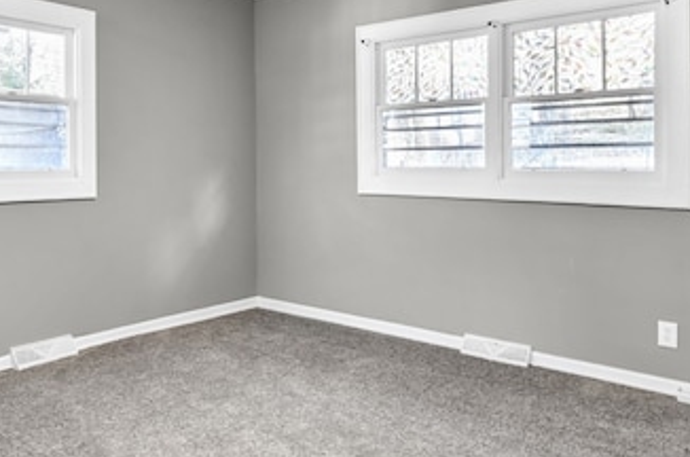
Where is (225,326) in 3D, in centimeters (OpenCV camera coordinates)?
(-85, 68, 453)

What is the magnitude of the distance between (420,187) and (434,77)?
28.2 inches

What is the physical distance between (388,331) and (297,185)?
1245mm

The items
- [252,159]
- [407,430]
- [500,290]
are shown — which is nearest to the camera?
[407,430]

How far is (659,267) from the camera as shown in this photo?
3.60 m

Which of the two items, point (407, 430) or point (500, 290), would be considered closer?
point (407, 430)

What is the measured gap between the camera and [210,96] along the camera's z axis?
465 centimetres

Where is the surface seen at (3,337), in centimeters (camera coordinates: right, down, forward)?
(-191, 61, 343)

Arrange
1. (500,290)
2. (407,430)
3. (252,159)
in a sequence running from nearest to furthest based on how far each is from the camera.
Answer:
(407,430), (500,290), (252,159)

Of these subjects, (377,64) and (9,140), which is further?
(377,64)

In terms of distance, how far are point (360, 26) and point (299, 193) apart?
130cm

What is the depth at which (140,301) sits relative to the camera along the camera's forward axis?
4.25m

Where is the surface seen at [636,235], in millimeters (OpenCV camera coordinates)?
(1458, 18, 3653)

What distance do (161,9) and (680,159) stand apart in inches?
125

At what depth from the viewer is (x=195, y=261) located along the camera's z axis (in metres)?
4.64

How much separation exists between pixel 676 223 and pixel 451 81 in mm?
1462

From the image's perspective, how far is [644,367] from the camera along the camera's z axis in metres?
3.69

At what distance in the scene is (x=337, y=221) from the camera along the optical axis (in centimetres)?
471

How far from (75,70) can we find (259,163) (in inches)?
68.5

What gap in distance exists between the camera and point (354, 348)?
4.18m

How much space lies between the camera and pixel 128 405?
121 inches

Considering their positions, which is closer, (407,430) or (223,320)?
(407,430)

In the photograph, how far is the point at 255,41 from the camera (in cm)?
499
